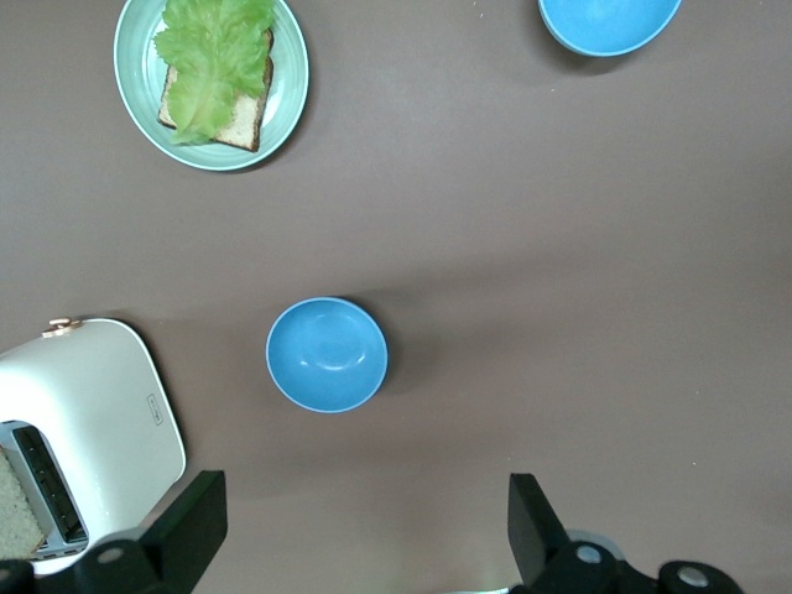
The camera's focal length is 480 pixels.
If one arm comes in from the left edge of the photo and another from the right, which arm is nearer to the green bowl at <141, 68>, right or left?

left

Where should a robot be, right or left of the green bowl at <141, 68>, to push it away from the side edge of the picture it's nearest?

left

